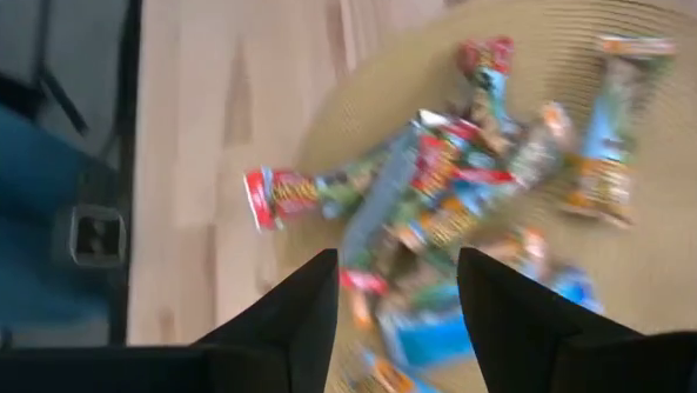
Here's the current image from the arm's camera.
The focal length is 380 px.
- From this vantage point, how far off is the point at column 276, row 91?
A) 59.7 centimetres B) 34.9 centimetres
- B) 34.9 centimetres
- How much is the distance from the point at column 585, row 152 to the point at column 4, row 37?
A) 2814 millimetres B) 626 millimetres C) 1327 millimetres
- A) 2814 millimetres
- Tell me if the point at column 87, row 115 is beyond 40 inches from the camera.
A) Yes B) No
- A) Yes
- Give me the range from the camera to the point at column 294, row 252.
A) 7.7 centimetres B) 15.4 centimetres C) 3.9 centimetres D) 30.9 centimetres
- D) 30.9 centimetres
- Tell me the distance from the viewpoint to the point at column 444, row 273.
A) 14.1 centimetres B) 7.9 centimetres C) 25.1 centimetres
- C) 25.1 centimetres
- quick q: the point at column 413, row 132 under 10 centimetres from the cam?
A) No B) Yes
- A) No
